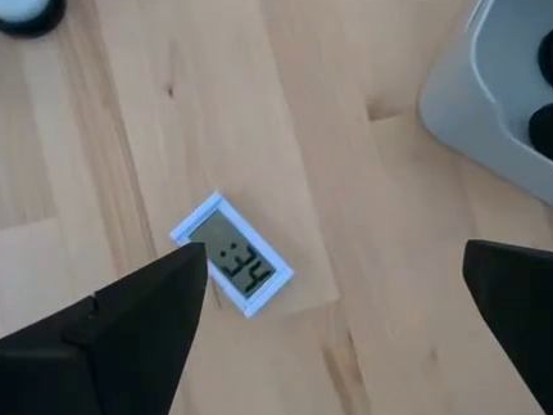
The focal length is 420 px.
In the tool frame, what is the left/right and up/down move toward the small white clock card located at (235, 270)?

Left by 4.7 centimetres; down by 6.4 centimetres.

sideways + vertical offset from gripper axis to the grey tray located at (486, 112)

Right by 7.4 centimetres; up by 2.2 centimetres.

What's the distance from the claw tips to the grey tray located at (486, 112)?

12.4 centimetres.

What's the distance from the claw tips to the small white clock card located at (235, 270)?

12.9 centimetres.

